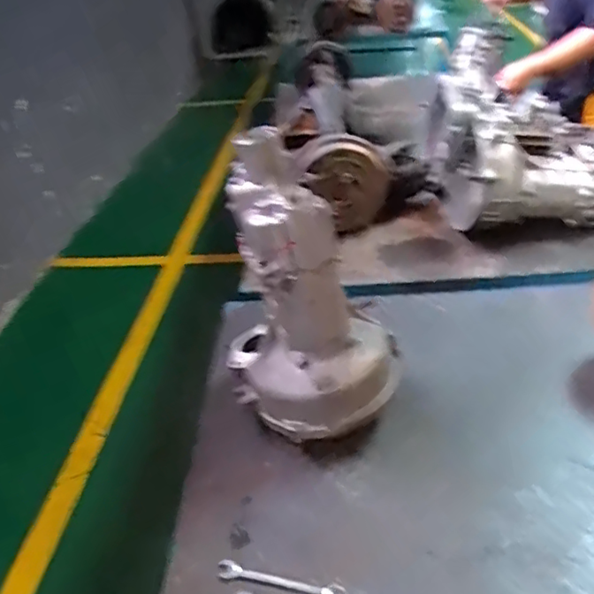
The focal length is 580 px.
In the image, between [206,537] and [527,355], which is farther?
[527,355]

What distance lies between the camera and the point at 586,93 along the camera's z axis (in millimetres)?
1901

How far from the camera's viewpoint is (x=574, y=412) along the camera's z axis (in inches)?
39.99

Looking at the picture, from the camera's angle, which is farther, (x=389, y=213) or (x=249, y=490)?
(x=389, y=213)

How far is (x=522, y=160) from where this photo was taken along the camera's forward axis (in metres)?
1.404

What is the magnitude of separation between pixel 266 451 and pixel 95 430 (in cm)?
120.6

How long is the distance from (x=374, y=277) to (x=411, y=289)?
0.317 feet

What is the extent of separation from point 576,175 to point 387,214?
48.0 cm

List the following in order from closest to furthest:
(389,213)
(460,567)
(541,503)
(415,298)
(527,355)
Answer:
1. (460,567)
2. (541,503)
3. (527,355)
4. (415,298)
5. (389,213)

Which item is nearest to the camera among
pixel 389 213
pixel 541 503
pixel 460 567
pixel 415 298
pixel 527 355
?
pixel 460 567

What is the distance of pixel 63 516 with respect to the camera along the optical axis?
5.684 feet

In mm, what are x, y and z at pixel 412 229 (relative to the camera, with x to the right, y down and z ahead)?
(333, -195, 1668)

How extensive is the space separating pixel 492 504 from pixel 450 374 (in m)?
0.274

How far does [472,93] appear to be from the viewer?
6.865 ft

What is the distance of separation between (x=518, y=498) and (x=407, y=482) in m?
0.167

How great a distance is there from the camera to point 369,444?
0.962 m

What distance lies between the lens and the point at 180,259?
2692 mm

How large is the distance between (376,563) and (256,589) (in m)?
0.167

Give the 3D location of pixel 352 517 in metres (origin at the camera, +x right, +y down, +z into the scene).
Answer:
(0.081, 0.325, 0.852)

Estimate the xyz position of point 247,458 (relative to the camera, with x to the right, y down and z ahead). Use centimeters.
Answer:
(-8.3, 26.7, 95.7)

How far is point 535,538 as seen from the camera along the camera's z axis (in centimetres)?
82.1

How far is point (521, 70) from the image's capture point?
72.80 inches
